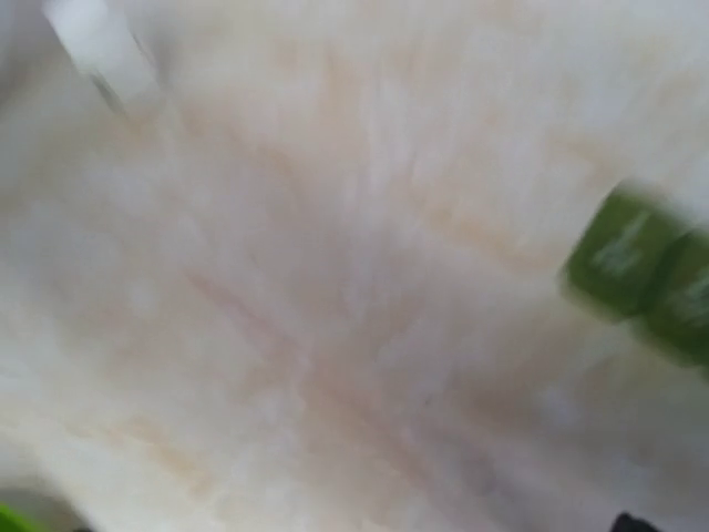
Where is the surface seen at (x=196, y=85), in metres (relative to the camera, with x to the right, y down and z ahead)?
(-0.075, -0.089, 0.267)

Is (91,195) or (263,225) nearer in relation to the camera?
(263,225)

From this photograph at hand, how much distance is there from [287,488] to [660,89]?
0.712 ft

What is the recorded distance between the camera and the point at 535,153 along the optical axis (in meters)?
0.216

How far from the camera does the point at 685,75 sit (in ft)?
0.701

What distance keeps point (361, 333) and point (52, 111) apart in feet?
0.713

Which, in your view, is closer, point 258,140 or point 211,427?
point 211,427

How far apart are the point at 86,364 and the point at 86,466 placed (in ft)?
0.140

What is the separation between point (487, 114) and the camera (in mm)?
226

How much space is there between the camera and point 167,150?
10.06 inches

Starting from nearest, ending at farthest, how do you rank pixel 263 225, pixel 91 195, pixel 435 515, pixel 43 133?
pixel 435 515 → pixel 263 225 → pixel 91 195 → pixel 43 133

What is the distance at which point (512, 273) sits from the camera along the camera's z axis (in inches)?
7.91

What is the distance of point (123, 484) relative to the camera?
202 millimetres

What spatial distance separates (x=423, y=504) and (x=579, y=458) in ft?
0.177

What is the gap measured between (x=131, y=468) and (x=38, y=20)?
29.3 centimetres

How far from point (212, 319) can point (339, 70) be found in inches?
4.93

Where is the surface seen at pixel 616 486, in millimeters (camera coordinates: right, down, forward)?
(88, 72, 168)

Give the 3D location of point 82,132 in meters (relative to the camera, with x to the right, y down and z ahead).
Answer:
(-0.139, -0.070, 0.274)

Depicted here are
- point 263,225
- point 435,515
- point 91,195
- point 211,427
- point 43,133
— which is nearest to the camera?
point 435,515

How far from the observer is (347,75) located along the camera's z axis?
249 millimetres

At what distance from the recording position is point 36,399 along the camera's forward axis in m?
0.223

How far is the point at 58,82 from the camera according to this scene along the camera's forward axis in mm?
294
